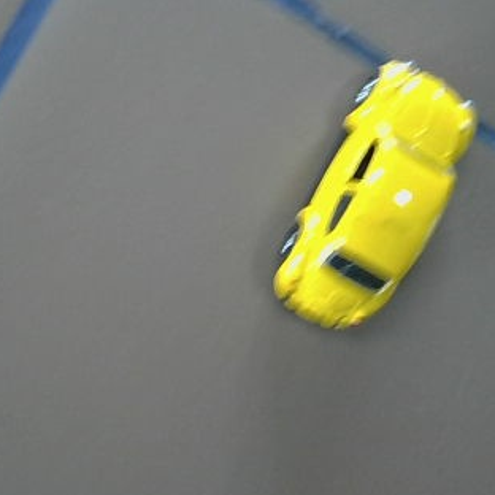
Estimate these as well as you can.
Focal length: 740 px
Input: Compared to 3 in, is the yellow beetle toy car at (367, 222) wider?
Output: No
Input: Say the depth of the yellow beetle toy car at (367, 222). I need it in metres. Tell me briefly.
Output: The yellow beetle toy car at (367, 222) is at a depth of 0.29 m.
